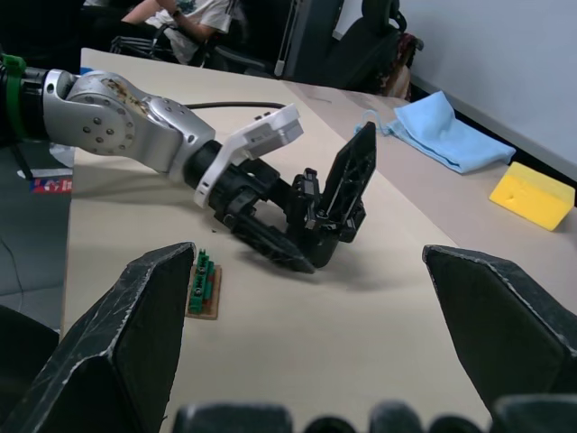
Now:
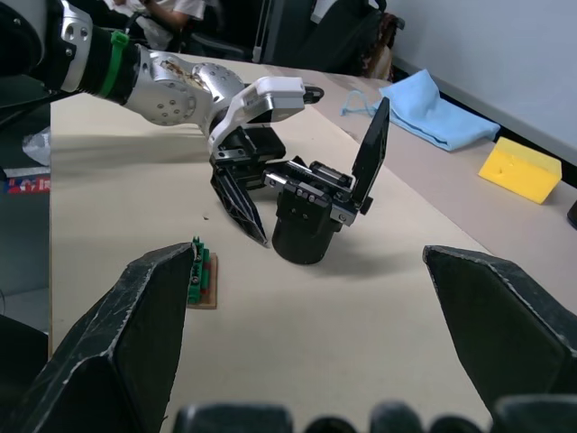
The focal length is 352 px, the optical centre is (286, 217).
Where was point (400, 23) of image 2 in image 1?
[419, 44]
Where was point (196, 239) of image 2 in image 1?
[202, 251]
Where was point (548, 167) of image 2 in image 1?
[560, 194]
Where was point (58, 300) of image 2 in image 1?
[71, 302]
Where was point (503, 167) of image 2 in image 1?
[514, 192]
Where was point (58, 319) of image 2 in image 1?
[69, 320]
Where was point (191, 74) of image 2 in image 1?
moved
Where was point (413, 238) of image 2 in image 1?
[416, 260]
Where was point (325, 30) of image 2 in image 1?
[346, 47]
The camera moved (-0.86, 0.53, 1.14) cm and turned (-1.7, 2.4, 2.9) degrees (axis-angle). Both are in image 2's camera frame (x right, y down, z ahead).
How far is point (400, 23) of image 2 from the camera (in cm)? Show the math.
Match in image 1: (419, 44)
Lens distortion: small
Without the rotation = (419, 44) rotated by (1.7, -2.4, -2.9) degrees = (395, 27)
Shift in x = 395 - 400 = -5 px, too small to triangulate
Estimated depth: about 90.9 cm
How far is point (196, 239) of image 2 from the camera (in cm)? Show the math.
Match in image 1: (202, 251)
Lens distortion: small
Without the rotation = (202, 251) rotated by (1.7, -2.4, -2.9) degrees = (188, 245)
Shift in x = 188 - 196 = -8 px, too small to triangulate
Estimated depth: about 25.0 cm
